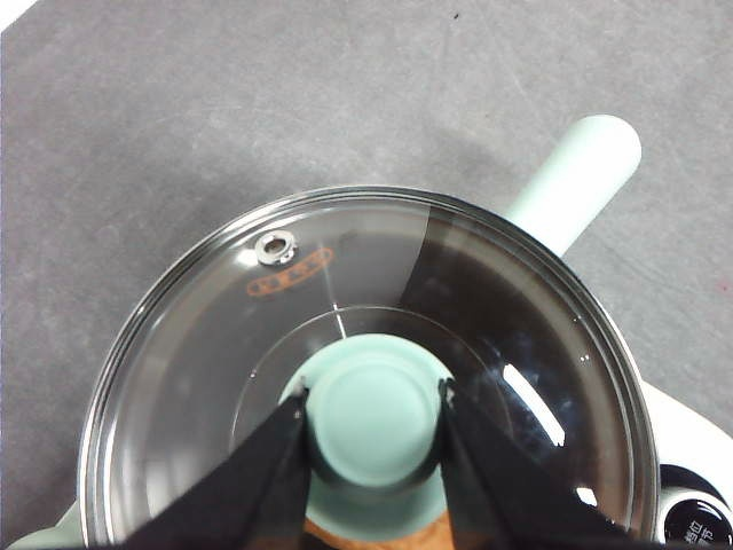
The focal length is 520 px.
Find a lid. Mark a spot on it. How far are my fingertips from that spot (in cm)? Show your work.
Where the fingertips would meet: at (379, 400), depth ≈ 12.3 cm
Lid: at (341, 291), depth ≈ 18.8 cm
Forward = object depth - fingertip depth = 18.8 - 12.3 = 6.5 cm
Right of the fingertips ≈ -1.3 cm
Down from the fingertips ≈ -2.4 cm
Total distance = √(forward² + right² + down²) = √(6.5² + (-1.3)² + (-2.4)²) = 7.0 cm
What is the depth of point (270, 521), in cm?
8.8
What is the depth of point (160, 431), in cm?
16.4
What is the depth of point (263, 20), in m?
0.40
